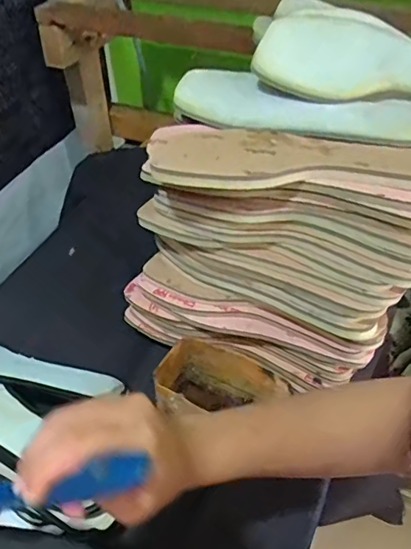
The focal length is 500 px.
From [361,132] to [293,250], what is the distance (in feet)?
0.39

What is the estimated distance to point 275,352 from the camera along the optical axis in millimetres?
509

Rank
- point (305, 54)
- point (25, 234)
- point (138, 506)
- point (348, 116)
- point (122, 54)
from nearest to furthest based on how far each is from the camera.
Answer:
1. point (138, 506)
2. point (348, 116)
3. point (305, 54)
4. point (25, 234)
5. point (122, 54)

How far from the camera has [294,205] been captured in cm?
43.4

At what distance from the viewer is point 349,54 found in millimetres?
524

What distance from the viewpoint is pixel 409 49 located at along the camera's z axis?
517mm

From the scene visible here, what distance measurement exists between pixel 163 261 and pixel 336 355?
0.664 ft

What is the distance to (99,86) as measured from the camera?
928 millimetres

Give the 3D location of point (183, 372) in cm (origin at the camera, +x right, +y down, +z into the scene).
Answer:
(-2.4, 10.5, 52.3)

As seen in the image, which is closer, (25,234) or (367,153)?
(367,153)

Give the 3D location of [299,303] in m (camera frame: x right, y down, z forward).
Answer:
(0.084, 0.029, 0.462)

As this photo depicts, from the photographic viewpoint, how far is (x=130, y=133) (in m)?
1.01

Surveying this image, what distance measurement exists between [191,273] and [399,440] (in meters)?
0.25

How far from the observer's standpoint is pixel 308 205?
1.416 feet

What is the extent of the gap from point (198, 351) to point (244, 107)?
9.57 inches

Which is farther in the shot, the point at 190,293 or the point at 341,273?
the point at 190,293

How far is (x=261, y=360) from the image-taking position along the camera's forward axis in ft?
1.71

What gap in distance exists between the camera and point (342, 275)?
43.7 centimetres

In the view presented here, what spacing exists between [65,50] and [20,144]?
8.10 inches

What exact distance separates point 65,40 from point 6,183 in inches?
10.53

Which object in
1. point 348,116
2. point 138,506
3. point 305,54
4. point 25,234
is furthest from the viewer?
point 25,234

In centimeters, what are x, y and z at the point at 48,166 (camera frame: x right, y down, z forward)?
(-30.3, -20.4, 96.8)

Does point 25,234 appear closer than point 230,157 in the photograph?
No
